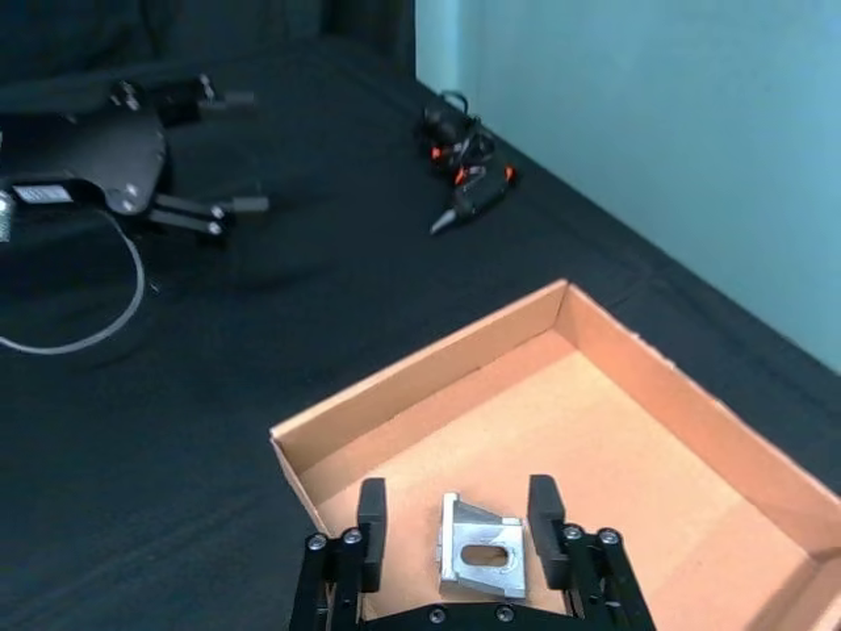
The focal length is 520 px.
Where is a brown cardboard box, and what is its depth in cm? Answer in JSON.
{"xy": [544, 388], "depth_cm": 31.8}
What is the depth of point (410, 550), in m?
0.25
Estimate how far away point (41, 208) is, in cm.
26.3
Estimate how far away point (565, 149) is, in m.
0.84
